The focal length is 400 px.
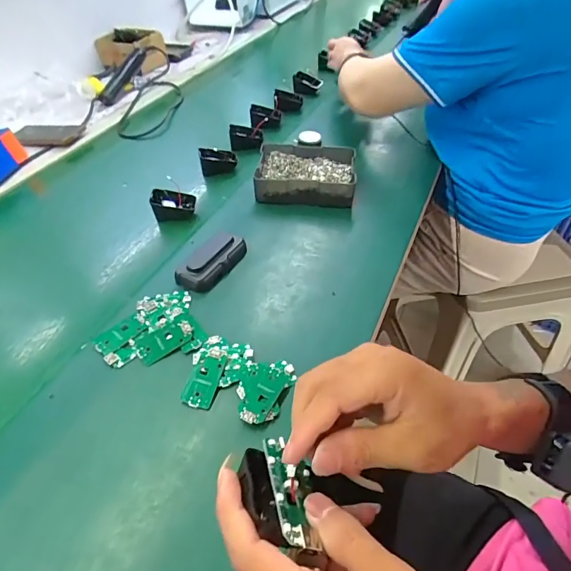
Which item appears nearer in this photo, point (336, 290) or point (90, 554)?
point (90, 554)

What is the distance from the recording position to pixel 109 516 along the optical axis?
0.346 metres

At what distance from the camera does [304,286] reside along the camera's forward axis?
0.524 m

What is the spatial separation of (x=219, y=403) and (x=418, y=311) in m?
1.062

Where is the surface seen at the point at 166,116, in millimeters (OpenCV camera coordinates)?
(-285, -404, 951)

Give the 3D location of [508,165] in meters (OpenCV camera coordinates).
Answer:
(0.384, -0.207, 0.690)

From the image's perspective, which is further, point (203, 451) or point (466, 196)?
point (466, 196)

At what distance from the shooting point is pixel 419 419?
0.739ft

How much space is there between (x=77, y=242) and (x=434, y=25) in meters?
0.713

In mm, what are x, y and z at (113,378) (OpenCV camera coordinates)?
(-186, 100, 429)

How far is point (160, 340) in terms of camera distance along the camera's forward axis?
455 mm

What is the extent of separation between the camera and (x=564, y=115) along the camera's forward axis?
2.158 feet

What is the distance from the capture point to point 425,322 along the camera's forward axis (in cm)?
134.8

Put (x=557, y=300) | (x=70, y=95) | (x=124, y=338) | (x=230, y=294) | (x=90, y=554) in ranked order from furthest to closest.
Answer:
(x=70, y=95) > (x=557, y=300) > (x=230, y=294) > (x=124, y=338) > (x=90, y=554)

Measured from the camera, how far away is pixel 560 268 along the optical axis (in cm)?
92.0

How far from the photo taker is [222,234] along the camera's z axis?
1.943 feet

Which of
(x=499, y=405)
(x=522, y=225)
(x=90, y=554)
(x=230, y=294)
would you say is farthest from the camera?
(x=522, y=225)

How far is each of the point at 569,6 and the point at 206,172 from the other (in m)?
0.745

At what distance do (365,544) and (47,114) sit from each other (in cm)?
112.4

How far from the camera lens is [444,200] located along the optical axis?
783 mm

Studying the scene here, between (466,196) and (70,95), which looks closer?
(466,196)

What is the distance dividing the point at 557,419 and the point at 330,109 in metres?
0.812

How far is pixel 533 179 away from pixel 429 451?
2.110 ft
